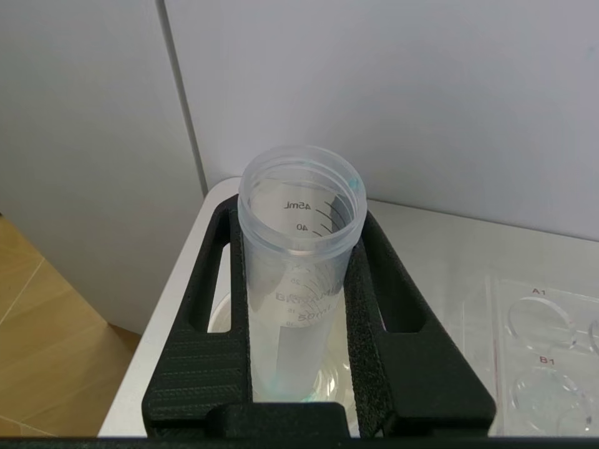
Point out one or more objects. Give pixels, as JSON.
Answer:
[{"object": "empty clear test tube", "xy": [297, 261]}]

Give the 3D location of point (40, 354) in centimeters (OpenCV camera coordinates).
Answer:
(-72.3, 36.4, 104.8)

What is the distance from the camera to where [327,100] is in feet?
0.903

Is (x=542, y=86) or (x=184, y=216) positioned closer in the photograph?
(x=542, y=86)

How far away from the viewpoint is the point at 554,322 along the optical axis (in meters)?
0.279

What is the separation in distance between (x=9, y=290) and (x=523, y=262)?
53.75 inches

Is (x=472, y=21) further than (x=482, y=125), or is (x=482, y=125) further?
(x=482, y=125)

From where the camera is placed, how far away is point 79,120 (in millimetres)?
371

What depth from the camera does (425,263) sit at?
0.309 metres

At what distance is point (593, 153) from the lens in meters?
0.267

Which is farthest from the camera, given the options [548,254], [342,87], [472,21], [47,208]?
[47,208]

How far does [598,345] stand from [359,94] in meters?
0.218

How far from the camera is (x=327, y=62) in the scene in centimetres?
25.3

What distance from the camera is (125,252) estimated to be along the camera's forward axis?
2.057 ft

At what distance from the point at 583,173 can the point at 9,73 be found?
0.468 m

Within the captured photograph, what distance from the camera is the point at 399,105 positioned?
26.7 centimetres

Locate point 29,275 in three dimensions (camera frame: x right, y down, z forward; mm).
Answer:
(-850, 163, 1179)
